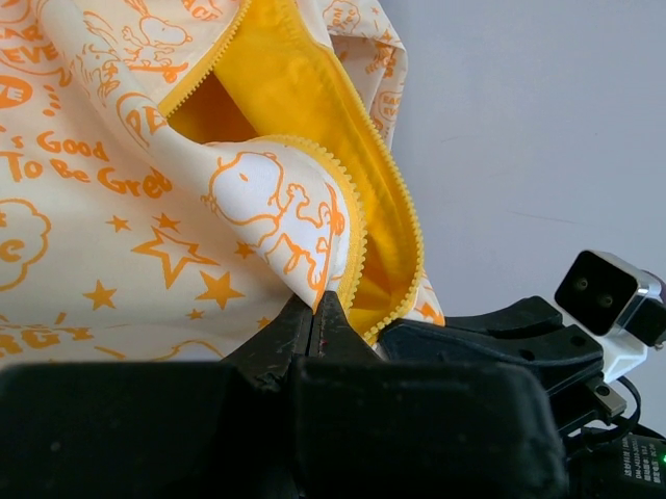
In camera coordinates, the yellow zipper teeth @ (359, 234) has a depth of 15.3 centimetres.
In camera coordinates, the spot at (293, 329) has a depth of 10.2 centimetres.
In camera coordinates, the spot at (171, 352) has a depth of 14.0 centimetres.
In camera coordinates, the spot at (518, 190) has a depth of 60.3 centimetres.
